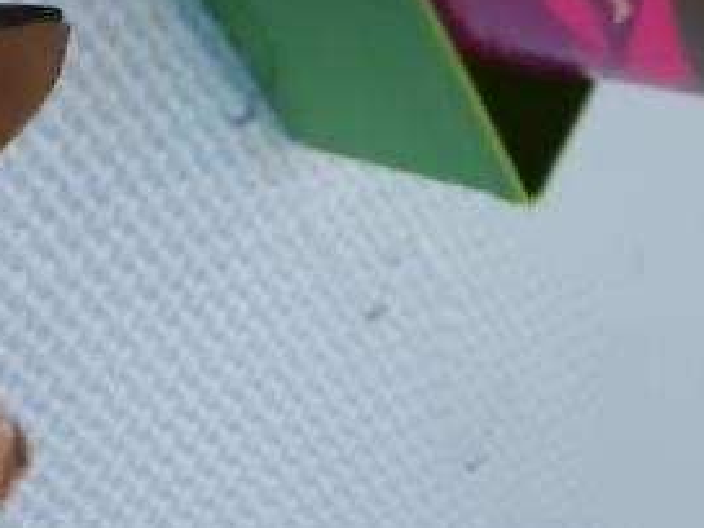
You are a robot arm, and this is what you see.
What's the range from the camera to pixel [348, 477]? 34.9 centimetres
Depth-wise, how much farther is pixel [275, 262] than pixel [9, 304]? 4.9 centimetres
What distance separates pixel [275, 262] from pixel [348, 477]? 5.2 centimetres
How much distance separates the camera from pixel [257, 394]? 32.1 centimetres
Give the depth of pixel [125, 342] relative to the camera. 29.1 centimetres
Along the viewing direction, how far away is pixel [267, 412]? 32.5 centimetres
